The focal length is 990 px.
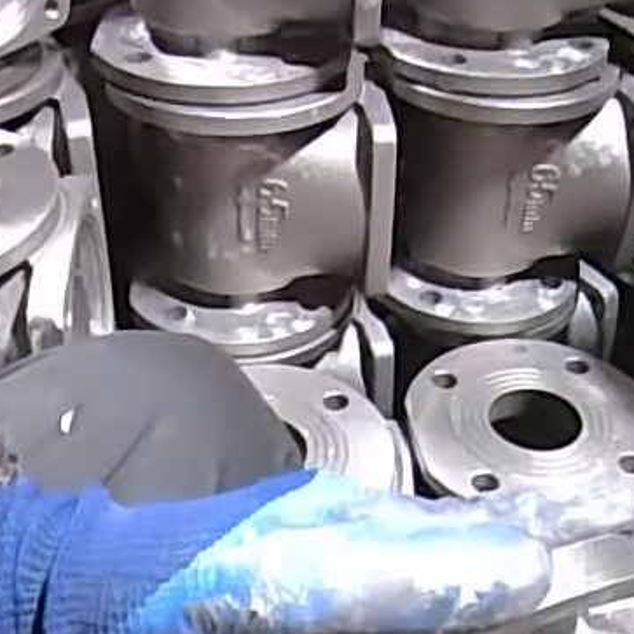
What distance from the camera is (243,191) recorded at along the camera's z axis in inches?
26.64

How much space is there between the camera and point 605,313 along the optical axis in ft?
2.79

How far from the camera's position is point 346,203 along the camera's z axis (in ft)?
2.23

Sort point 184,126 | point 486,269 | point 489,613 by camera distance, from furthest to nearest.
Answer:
point 486,269, point 184,126, point 489,613

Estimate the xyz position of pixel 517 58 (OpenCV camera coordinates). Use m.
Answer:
(0.134, -0.173, 0.645)

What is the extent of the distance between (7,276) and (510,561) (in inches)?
13.01

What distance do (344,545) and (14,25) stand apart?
44.7cm

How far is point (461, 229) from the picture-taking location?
0.75 metres

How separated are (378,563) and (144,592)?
0.190 feet

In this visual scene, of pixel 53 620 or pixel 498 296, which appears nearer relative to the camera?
pixel 53 620

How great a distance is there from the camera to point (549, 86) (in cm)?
63.4

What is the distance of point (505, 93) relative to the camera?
63.6cm

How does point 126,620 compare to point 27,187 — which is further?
point 27,187

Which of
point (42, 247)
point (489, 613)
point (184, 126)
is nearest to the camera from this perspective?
point (489, 613)

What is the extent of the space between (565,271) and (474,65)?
21.9cm

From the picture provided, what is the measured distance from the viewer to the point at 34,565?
0.26 m

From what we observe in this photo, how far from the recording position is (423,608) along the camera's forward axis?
243 millimetres

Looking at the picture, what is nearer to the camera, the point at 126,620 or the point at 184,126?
the point at 126,620

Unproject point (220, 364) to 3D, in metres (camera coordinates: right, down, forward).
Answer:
(-0.036, 0.017, 0.376)

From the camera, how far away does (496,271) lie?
29.80 inches

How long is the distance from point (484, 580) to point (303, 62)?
1.535 ft

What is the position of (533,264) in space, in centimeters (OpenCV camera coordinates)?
(17.0, -4.1, 77.0)

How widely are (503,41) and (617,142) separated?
0.381ft
